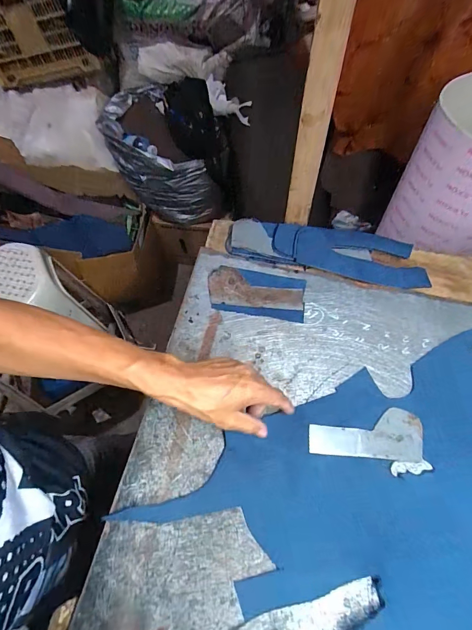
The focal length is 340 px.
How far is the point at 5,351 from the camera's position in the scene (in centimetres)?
32.7

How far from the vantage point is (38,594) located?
38.0 cm

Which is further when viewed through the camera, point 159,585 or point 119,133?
point 119,133

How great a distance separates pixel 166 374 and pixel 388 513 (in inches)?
11.52

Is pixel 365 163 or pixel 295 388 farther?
pixel 365 163

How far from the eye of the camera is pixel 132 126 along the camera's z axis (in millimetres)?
1246

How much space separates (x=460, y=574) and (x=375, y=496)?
10.2 centimetres

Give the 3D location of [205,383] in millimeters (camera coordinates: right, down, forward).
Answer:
(-32, 72, 361)

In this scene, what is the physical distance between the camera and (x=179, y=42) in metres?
1.20

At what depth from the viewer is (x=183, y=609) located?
34.5cm

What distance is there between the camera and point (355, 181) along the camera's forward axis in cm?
126.4

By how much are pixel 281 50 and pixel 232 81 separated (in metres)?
0.19

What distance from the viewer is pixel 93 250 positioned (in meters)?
1.51

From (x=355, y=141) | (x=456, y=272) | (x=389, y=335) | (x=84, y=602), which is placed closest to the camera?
(x=84, y=602)

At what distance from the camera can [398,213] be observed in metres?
0.89

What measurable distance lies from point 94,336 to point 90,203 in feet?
4.45

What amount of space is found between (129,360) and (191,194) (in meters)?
1.08

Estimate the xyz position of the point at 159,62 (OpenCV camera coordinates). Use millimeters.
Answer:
(-278, -915, 1236)

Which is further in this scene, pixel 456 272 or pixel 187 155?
pixel 187 155

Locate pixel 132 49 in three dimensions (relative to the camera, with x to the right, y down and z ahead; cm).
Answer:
(-37.4, -96.3, 123.4)

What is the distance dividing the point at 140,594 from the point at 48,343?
0.894 ft

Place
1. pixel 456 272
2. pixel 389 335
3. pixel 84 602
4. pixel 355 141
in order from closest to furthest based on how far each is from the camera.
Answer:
pixel 84 602 < pixel 389 335 < pixel 456 272 < pixel 355 141

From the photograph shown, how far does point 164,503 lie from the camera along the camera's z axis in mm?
387
